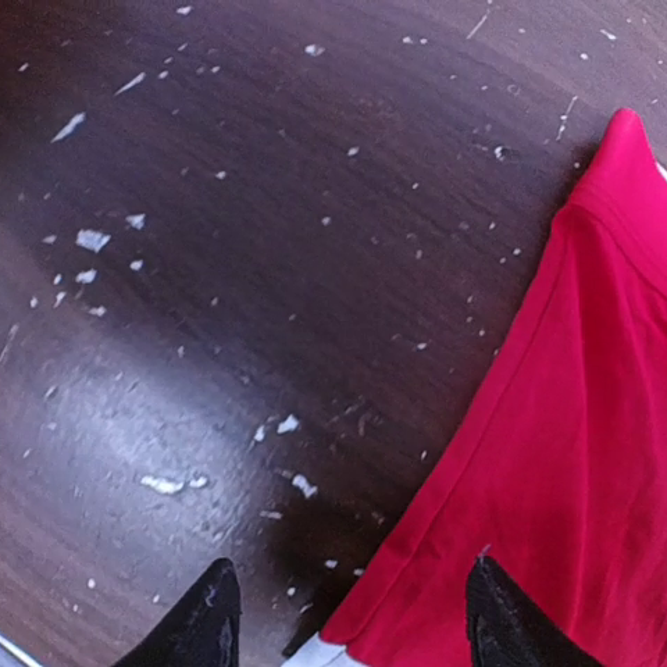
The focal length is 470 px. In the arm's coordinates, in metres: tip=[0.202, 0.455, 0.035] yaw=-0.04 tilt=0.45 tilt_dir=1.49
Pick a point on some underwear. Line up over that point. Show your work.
Underwear: pixel (613, 462)
Where the gripper would land: (352, 547)
Error right in the picture ≈ 0.071 m
Error up in the picture ≈ 0.019 m
Picture right, in the arm's axes = (cos(yaw), sin(yaw)) = (cos(-0.04), sin(-0.04)) = (0.999, -0.040)
Picture up, in the arm's axes = (-sin(yaw), cos(yaw)) = (0.040, 0.999)
Move = error right × picture right + error up × picture up = 0.071 × (0.999, -0.040) + 0.019 × (0.040, 0.999) = (0.072, 0.016) m
Target = tip + move = (0.202, 0.455) + (0.072, 0.016) = (0.274, 0.471) m
Length of the move = √(0.072² + 0.016²) = 0.074 m
Lined up before moving (within 0.02 m)? 0.074 ≥ 0.02, so no
